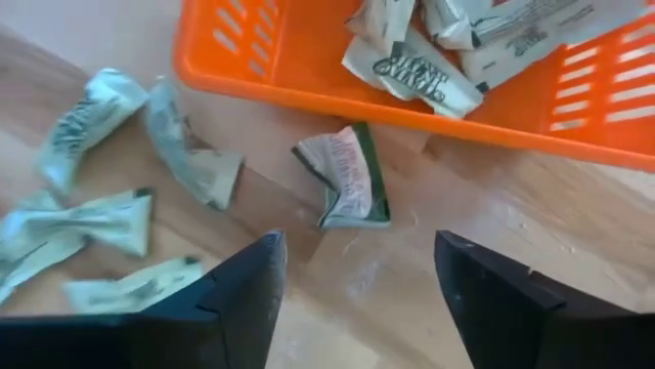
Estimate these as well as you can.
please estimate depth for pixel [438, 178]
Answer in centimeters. Estimated at 14.9 centimeters.
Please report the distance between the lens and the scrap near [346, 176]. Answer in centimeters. Roughly 15.0 centimeters.
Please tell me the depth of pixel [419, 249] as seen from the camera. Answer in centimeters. About 15.0 centimeters from the camera.
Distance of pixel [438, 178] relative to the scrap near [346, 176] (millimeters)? Roughly 41 millimeters.
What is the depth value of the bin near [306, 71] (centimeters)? Roughly 15.0 centimeters from the viewpoint.
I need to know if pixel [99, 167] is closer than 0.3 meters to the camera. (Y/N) Y
